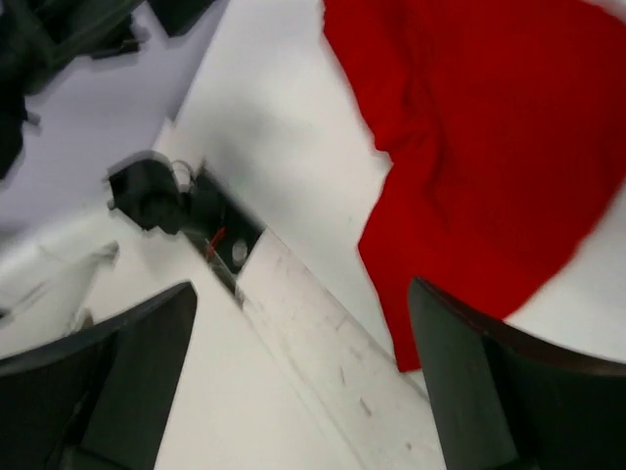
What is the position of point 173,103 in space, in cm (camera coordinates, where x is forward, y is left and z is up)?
(71.7, 26.4, 25.1)

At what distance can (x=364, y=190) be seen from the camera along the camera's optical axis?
0.395 metres

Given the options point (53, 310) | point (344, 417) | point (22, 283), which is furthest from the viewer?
point (53, 310)

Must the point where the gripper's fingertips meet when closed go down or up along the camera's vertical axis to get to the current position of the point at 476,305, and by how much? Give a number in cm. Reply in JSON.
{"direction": "down", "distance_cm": 3.2}

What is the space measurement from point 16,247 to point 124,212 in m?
0.137

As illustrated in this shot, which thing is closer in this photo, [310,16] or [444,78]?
[444,78]

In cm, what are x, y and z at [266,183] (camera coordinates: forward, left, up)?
(50.3, 6.3, 7.0)

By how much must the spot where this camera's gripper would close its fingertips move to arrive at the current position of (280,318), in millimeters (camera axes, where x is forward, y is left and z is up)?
(295, 35, -73)

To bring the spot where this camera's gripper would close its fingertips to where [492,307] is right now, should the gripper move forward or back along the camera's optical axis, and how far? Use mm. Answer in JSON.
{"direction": "forward", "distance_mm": 139}

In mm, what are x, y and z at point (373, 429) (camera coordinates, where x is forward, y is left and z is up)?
(345, -52, -172)

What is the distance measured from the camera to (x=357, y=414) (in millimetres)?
358

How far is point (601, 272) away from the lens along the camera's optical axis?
254mm

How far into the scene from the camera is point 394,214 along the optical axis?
0.352 m

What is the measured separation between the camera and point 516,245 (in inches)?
11.31

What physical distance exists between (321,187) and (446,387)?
13.54 inches

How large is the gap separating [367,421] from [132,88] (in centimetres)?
64.0

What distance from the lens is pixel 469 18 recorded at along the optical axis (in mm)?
302

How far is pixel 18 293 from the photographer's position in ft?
1.532

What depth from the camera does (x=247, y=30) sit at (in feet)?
1.940

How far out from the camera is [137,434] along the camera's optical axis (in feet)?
0.327

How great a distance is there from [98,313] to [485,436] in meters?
0.882

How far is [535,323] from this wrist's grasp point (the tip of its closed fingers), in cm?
21.1

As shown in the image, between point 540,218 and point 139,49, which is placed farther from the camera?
point 139,49

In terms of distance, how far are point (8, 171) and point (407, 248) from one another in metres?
0.375

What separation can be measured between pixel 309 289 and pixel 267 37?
1.229 feet

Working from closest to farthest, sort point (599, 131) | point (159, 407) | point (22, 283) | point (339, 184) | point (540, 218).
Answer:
point (159, 407) < point (599, 131) < point (540, 218) < point (339, 184) < point (22, 283)
